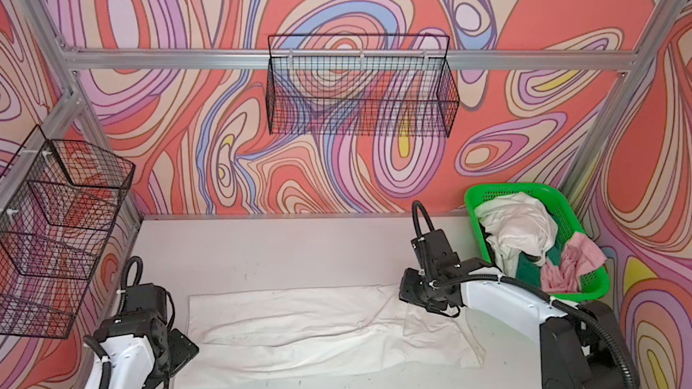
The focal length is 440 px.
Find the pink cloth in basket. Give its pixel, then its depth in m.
(580, 255), 1.038 m
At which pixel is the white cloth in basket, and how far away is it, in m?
(512, 224), 1.064 m
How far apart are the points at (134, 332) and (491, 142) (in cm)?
94.3
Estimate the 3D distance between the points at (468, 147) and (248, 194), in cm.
60.5
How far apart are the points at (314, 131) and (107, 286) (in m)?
0.66
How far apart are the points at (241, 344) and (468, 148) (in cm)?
75.1
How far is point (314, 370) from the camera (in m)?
0.93
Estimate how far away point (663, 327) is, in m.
0.88
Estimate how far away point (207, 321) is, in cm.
100.3
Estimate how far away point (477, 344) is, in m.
0.98
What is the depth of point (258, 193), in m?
1.22
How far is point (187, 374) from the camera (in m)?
0.92
